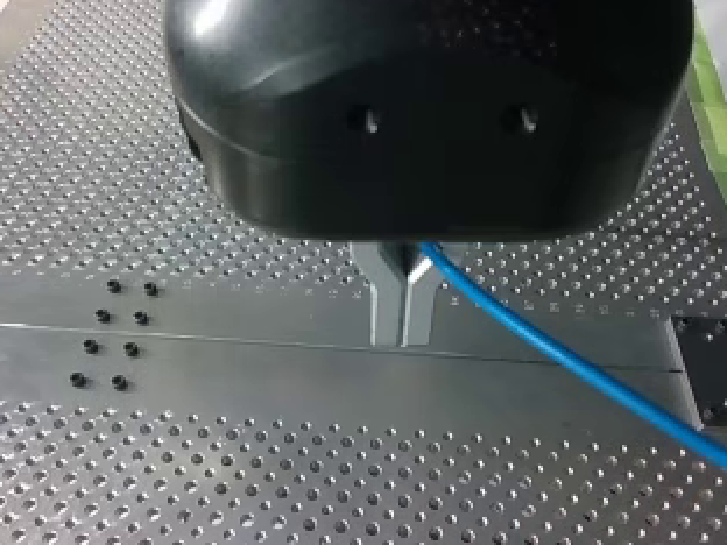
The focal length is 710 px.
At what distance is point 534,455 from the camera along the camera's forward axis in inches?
19.08

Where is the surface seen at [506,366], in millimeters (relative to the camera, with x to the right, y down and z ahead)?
(108, 71, 534)

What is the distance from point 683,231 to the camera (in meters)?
0.64

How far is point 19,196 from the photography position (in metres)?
0.64

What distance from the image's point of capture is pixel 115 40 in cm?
81.9

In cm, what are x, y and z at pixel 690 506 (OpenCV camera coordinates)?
(21.4, 15.3, 46.5)

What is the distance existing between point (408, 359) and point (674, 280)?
242 mm

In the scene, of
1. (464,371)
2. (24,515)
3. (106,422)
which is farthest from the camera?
(464,371)

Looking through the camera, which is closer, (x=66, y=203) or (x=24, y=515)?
(x=24, y=515)

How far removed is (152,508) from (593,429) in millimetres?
304

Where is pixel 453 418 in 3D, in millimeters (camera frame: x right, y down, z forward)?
(64, 104, 502)

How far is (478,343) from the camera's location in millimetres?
548

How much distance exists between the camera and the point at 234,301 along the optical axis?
1.859 feet

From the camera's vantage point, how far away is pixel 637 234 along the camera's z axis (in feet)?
2.08

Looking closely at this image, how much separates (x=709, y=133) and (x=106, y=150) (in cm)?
60.6

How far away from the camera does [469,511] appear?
17.94 inches

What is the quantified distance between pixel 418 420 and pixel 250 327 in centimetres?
15.0

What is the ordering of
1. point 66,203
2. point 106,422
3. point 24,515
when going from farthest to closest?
point 66,203, point 106,422, point 24,515

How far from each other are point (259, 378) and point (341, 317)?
8.3 cm

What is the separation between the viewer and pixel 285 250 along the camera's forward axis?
607 mm

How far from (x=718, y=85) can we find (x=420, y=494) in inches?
23.74

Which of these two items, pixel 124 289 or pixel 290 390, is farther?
pixel 124 289
